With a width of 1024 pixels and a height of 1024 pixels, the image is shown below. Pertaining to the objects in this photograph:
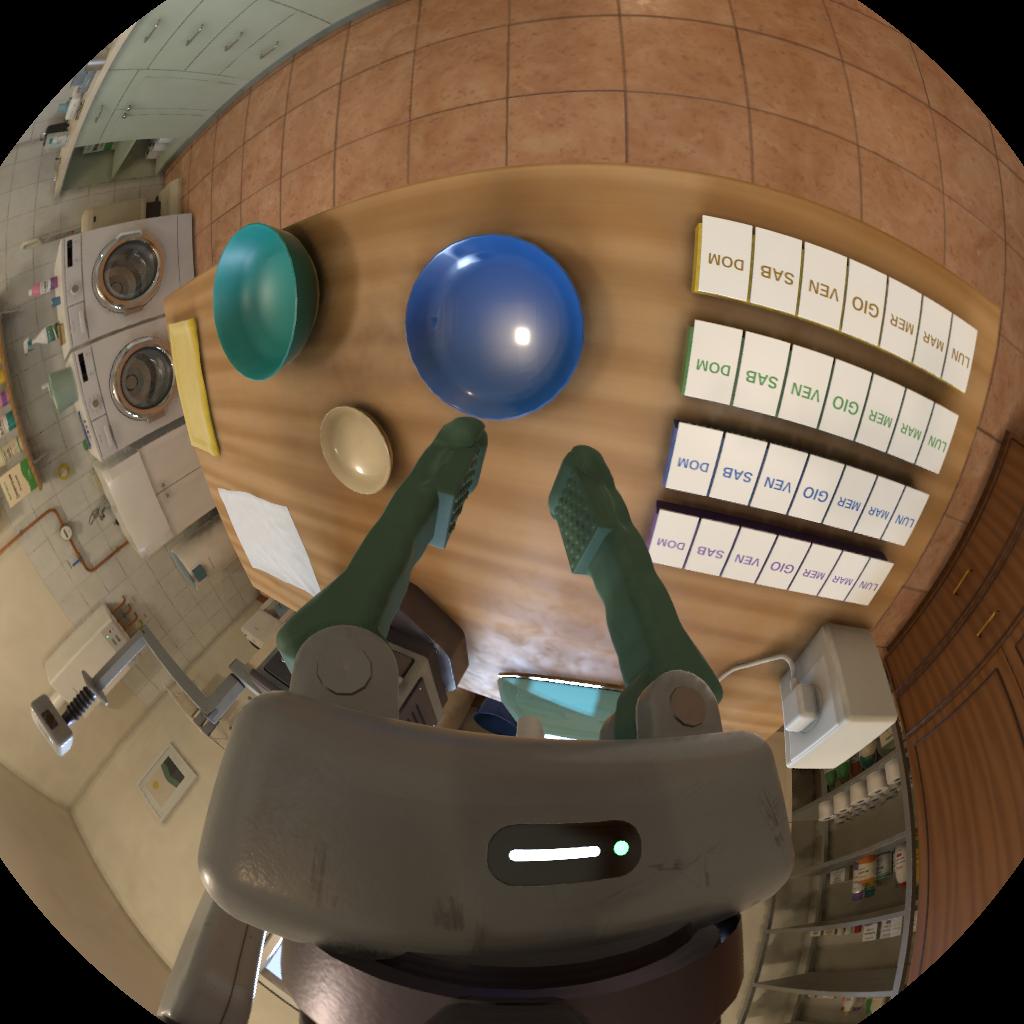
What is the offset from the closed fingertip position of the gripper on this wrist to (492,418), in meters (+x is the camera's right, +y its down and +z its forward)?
(-0.018, -0.054, 0.141)

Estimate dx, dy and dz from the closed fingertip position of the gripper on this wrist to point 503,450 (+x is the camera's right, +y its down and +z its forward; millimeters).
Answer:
(-10, -36, 182)

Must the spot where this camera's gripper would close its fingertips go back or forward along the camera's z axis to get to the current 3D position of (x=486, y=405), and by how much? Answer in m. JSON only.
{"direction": "forward", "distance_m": 0.149}

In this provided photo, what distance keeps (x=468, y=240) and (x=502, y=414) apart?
0.13 m

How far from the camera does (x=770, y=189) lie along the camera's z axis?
0.444 feet

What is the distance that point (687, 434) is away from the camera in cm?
23.0

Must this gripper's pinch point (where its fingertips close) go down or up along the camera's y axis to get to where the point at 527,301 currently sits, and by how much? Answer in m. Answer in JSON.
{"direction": "up", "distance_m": 0.136}

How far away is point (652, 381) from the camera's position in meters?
0.24

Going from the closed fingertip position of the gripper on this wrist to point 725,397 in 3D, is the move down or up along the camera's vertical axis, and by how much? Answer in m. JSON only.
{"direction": "up", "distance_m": 0.058}

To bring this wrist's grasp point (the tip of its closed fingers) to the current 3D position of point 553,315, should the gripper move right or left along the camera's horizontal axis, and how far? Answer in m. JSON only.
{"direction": "right", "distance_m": 0.027}

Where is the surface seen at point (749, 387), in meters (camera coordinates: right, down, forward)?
(0.153, -0.080, 0.197)

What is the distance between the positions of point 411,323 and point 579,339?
13.3 centimetres

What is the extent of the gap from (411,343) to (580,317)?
5.28 inches

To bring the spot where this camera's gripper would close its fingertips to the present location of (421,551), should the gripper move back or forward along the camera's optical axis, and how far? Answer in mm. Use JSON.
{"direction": "back", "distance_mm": 38}

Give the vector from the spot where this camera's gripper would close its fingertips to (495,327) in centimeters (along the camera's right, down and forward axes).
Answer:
(-1.5, -12.4, 12.4)

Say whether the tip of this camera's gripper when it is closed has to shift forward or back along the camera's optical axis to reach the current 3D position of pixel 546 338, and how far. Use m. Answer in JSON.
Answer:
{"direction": "forward", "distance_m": 0.116}

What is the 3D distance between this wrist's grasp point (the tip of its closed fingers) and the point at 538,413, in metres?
0.17

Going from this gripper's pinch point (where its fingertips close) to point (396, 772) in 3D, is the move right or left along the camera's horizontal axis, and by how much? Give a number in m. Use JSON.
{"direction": "left", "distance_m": 0.016}

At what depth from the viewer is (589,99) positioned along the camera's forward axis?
1.779ft

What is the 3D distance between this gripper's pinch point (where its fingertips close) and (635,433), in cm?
16.7
